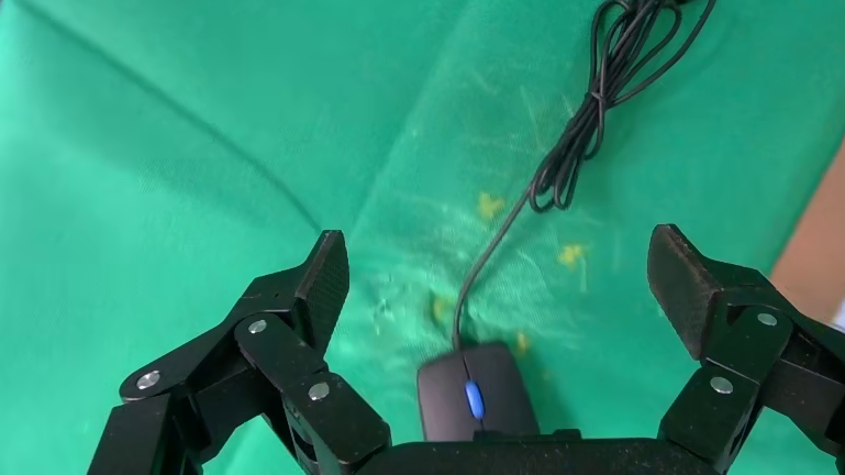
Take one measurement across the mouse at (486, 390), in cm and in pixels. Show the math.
Physical size ≈ 5.5 cm
Endpoints: (419, 396), (524, 387)
Size in the image = √((524 - 419)² + (396 - 387)²) = 105 px
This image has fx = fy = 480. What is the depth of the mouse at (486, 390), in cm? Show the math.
Depth = focal length × physical size / size in the image = 480 × 5.5 / 105 = 25.1 cm
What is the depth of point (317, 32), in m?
0.21
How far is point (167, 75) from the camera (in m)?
0.20
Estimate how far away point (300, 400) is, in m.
0.08
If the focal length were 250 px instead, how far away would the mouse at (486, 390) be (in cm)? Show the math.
Depth = focal length × physical size / size in the image = 250 × 5.5 / 105 = 13.1 cm
